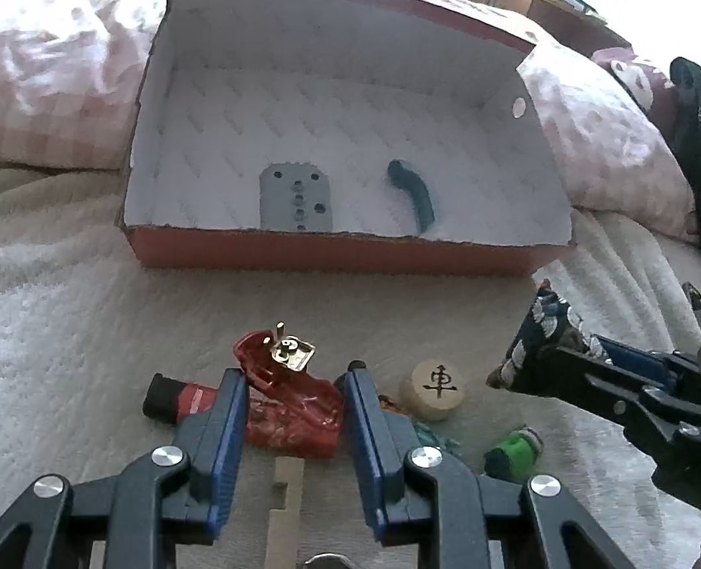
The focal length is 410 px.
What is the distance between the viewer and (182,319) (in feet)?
0.618

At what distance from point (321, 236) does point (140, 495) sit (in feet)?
0.476

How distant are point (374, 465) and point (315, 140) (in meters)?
0.232

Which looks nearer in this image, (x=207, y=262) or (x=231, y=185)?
(x=207, y=262)

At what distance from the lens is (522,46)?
10.28 inches

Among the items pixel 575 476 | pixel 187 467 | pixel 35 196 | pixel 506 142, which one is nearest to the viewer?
pixel 187 467

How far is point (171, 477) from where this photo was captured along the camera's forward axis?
0.070 meters

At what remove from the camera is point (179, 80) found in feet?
0.815

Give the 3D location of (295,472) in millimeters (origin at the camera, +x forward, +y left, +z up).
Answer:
(146, 20, -75)

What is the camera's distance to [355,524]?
14.6 cm

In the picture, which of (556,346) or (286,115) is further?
(286,115)

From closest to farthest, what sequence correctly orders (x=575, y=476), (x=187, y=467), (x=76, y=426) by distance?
(x=187, y=467), (x=76, y=426), (x=575, y=476)

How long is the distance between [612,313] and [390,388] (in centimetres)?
22.5

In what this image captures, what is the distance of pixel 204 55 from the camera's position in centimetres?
24.7

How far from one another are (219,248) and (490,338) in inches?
6.50

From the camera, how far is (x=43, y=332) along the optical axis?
0.157 meters

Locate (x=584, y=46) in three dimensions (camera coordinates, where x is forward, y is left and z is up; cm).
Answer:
(190.3, -154.4, 146.2)

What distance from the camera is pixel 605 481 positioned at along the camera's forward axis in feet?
0.605

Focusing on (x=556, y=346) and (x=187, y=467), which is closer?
(x=187, y=467)

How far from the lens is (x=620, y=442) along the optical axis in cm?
20.7

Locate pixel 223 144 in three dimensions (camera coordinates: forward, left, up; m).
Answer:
(0.242, 0.081, 0.092)

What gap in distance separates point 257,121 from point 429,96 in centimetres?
15.7

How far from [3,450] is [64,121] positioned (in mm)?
214
